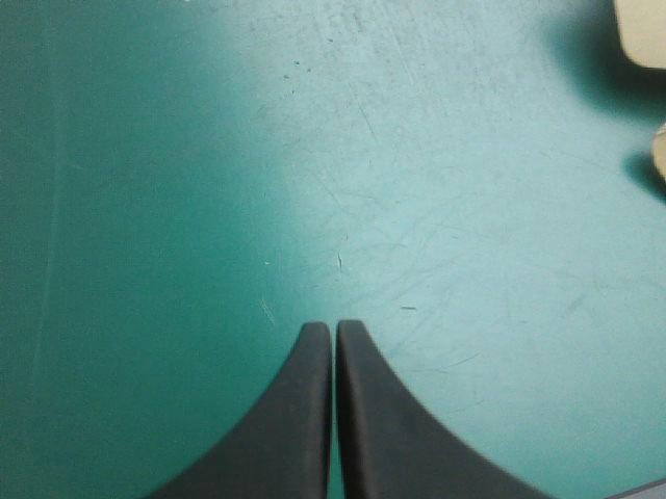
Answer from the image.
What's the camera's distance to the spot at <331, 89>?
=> Approx. 35.5 cm
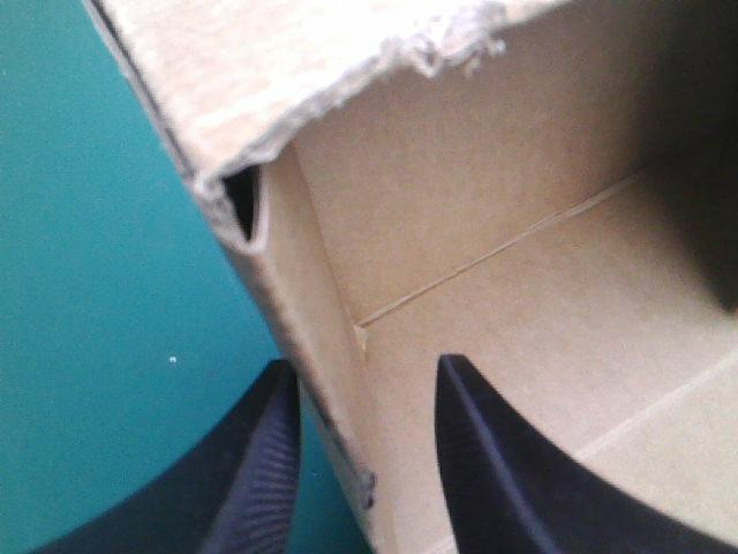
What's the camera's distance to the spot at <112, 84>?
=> Approx. 33.8 cm
